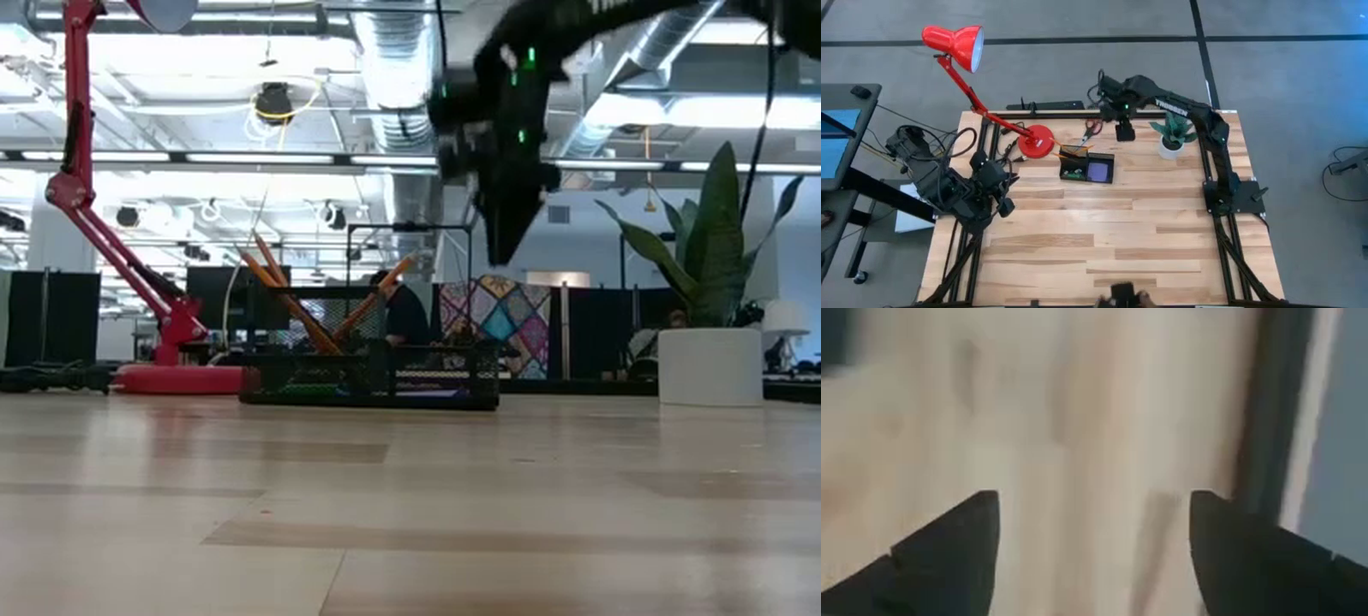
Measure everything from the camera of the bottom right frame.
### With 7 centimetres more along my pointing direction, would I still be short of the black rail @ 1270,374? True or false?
True

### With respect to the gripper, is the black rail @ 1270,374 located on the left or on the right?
Right for the black rail @ 1270,374.

